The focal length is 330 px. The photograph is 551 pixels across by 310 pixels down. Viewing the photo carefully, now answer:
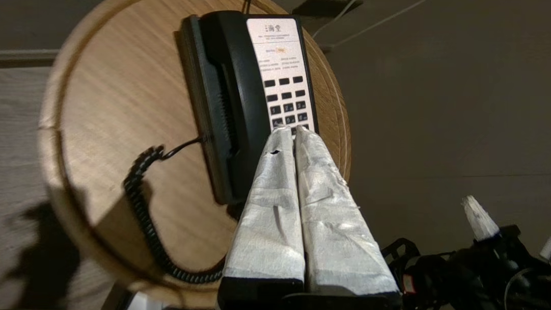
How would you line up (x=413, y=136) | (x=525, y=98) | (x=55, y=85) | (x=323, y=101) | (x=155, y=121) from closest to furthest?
(x=55, y=85) < (x=155, y=121) < (x=323, y=101) < (x=525, y=98) < (x=413, y=136)

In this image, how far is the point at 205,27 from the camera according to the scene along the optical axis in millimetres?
349

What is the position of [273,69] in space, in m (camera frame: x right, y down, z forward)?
(-0.002, -0.100, 0.383)

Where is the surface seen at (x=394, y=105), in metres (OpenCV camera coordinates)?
(0.374, -0.156, 1.049)

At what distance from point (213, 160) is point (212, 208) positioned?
0.224 feet

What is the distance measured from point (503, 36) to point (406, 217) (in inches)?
22.37

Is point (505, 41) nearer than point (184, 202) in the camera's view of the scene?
No

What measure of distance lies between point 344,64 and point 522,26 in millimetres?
539

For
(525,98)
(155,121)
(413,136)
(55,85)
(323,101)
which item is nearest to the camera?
(55,85)

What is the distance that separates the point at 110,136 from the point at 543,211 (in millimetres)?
923

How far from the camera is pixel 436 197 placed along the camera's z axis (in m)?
0.980

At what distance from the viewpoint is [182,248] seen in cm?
38.1

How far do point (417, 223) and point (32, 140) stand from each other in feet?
3.585

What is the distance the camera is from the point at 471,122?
2.873ft

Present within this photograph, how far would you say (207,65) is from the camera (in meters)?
0.355

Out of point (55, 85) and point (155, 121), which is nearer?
point (55, 85)

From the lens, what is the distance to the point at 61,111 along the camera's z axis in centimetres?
31.6

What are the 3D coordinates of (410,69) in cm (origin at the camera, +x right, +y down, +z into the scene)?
(40.0, -25.3, 99.1)

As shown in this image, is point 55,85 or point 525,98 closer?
point 55,85

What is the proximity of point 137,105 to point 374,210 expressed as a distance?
981mm

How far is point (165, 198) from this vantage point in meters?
0.373

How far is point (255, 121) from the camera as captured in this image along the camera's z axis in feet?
1.168

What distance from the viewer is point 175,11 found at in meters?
0.391
